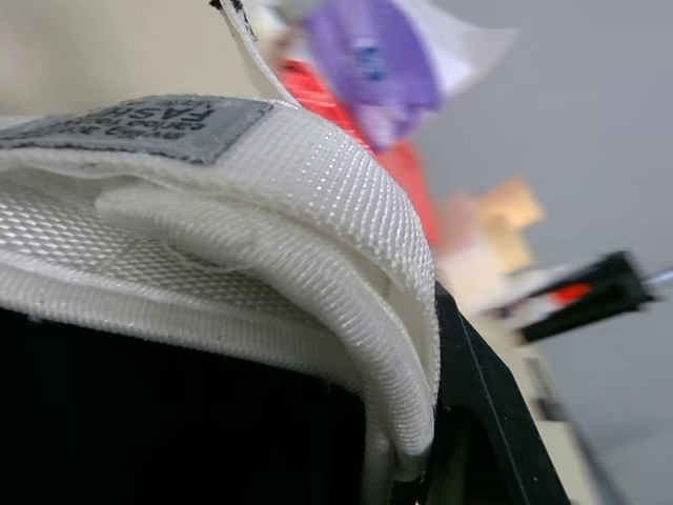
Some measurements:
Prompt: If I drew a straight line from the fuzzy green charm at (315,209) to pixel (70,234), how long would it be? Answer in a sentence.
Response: I can't tell, because I don't see any fuzzy green charm.

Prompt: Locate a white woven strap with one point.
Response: (264,210)

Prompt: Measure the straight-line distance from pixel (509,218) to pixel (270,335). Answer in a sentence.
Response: A straight line from pixel (509,218) to pixel (270,335) would be 15.8 inches long.

